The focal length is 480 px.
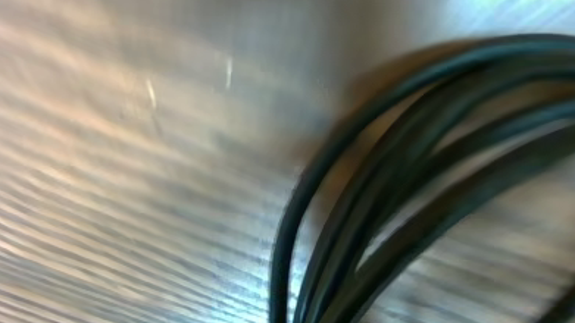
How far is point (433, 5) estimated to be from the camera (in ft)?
0.314

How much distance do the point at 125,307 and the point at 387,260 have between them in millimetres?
73

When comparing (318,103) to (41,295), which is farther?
(41,295)

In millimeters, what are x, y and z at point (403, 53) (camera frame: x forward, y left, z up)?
(99, -24, 22)

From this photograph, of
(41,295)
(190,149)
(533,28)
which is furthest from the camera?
(41,295)

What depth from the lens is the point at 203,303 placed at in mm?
125

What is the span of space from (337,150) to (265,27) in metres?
0.030

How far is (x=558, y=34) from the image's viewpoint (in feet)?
0.304

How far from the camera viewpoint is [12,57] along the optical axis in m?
0.115

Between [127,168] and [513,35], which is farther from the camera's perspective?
[127,168]

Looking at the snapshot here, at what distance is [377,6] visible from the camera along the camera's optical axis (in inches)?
3.85

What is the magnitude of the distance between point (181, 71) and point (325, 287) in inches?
2.26

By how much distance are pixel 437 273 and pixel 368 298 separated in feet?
0.066

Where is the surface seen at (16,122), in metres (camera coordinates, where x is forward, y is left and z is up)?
(0.120, 0.066, 0.009)

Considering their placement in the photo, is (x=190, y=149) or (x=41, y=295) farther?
(x=41, y=295)

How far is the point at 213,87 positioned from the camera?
108 mm

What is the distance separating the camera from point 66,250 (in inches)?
5.04

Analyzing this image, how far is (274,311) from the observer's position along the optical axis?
0.119 metres

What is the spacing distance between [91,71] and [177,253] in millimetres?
48

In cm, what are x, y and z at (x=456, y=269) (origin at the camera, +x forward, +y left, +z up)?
(10.9, -4.0, -2.5)

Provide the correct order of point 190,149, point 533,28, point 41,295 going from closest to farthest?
point 533,28 → point 190,149 → point 41,295

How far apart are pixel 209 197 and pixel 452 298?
0.208ft

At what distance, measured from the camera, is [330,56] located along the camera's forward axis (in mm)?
102
